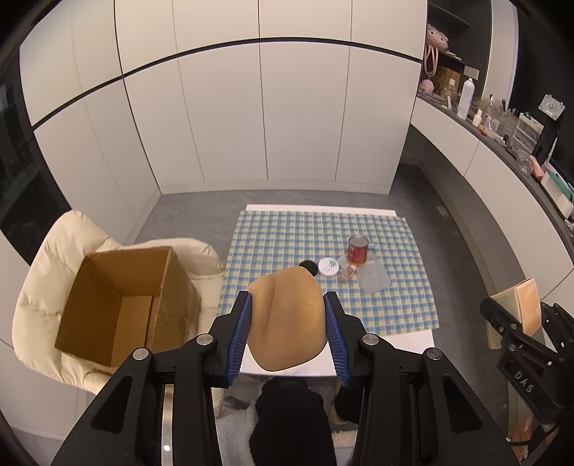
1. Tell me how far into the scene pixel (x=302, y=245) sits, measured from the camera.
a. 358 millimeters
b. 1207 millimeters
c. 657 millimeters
c.
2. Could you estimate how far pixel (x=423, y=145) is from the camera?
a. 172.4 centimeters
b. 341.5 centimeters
a.
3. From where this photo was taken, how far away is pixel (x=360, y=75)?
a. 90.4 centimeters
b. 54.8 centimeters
a.
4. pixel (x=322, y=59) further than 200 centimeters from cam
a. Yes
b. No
b.
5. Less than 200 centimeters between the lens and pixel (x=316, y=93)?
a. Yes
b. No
a.
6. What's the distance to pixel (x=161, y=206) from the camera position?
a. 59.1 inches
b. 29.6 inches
a.
